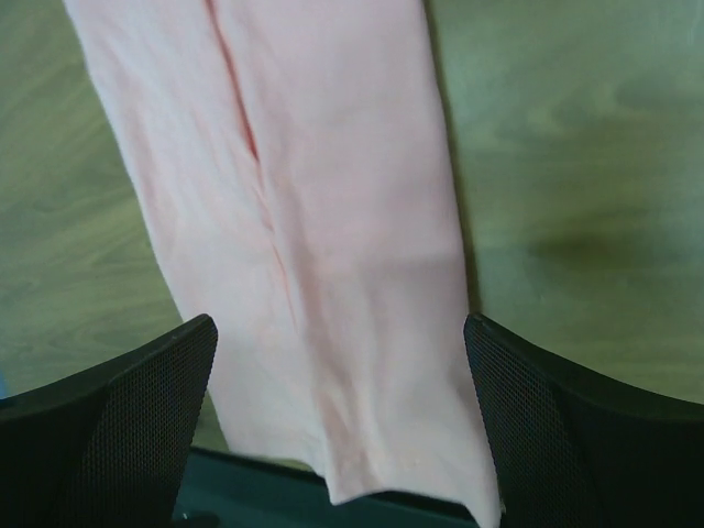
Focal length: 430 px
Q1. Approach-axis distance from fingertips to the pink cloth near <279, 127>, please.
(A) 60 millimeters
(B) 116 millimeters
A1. B

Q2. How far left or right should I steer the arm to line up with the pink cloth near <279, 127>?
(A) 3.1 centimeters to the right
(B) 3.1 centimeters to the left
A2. B

